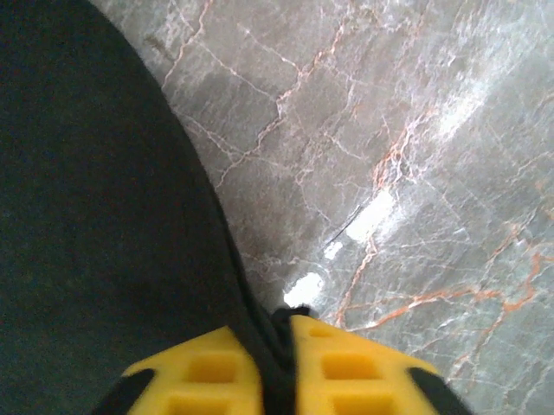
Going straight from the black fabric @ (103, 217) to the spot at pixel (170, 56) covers 5.1 centimetres.
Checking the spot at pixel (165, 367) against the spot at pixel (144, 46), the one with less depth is the spot at pixel (165, 367).
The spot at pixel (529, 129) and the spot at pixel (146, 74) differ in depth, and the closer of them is the spot at pixel (146, 74).
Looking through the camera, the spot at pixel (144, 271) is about 10.7 centimetres away.
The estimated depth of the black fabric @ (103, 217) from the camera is 10.2 centimetres.
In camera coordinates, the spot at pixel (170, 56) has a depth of 9.4 centimetres.
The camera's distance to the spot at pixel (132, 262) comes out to 10.6 centimetres.
